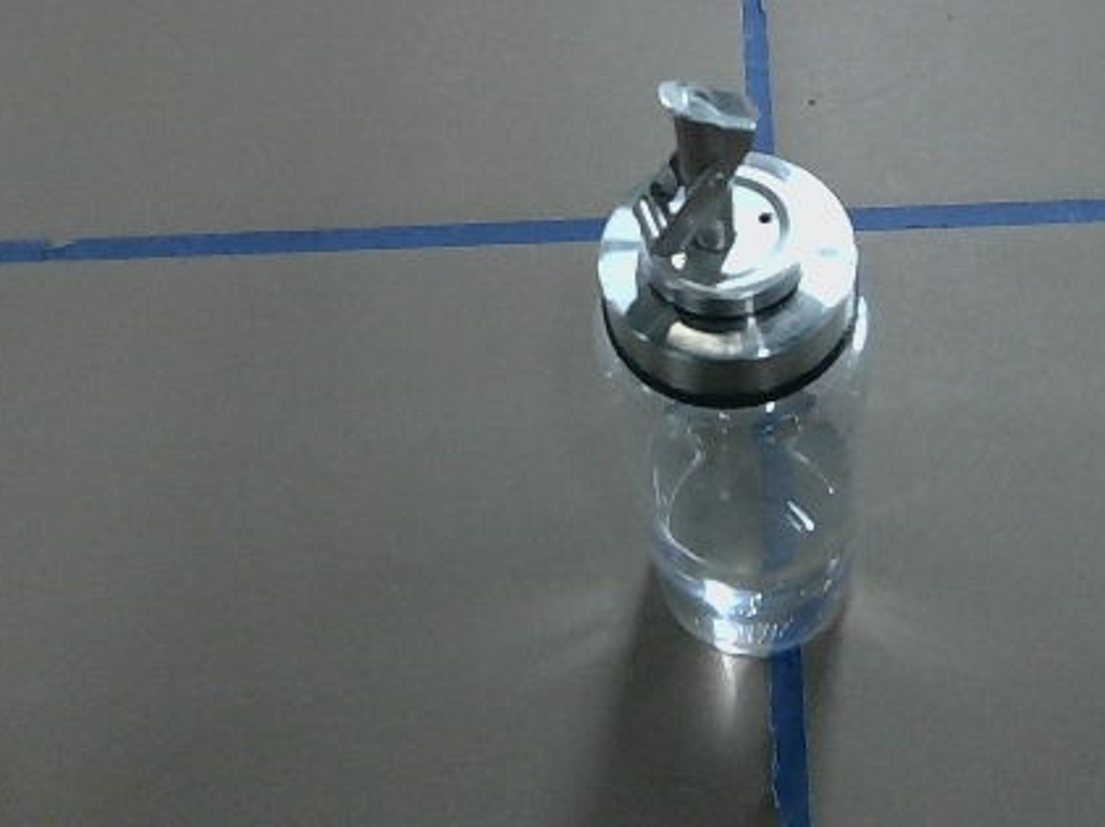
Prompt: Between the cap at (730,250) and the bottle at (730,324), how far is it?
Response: 1.4 cm

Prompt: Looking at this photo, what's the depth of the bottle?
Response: 22.8 cm

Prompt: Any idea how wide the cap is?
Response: 5.2 cm

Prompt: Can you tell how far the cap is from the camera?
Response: 22.7 cm

